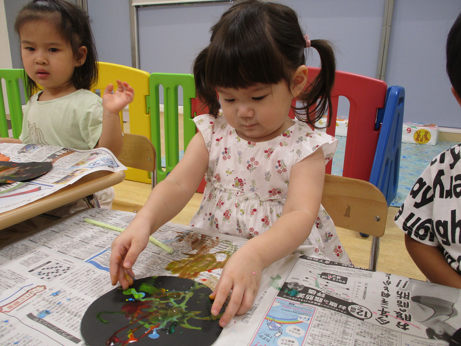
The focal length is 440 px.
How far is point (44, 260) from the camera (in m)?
0.520
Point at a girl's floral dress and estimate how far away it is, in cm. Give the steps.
Position in the image: (260, 183)
Edge pixels: (193, 120), (348, 258)
Size in pixels = √((348 − 193)² + (258 − 120)²) = 208 px
Actual size ≈ 30.5 cm
Distance from the camera = focal length × actual size / size in pixels = 440 × 30.5 / 208 = 64.5 cm
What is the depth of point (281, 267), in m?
0.515
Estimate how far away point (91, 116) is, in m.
0.799
